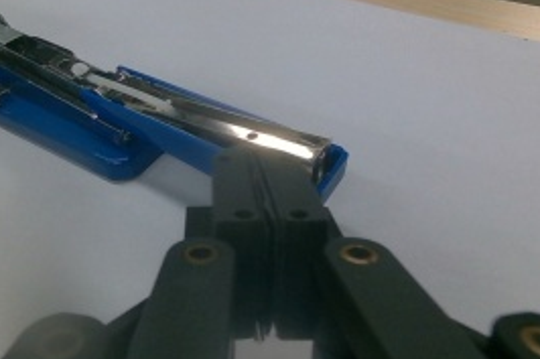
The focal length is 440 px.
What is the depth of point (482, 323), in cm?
14.0
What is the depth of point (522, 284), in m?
0.15
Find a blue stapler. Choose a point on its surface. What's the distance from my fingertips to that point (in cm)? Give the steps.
Where the fingertips would meet: pixel (247, 181), depth ≈ 11.2 cm
Blue stapler: pixel (110, 118), depth ≈ 19.3 cm
Ahead = object depth - fingertip depth = 19.3 - 11.2 = 8.1 cm
Right of the fingertips ≈ -5.3 cm
Down from the fingertips ≈ -2.3 cm
Straight-line distance = √(ahead² + right² + down²) = √(8.1² + (-5.3)² + (-2.3)²) = 9.9 cm
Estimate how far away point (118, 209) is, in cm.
18.4
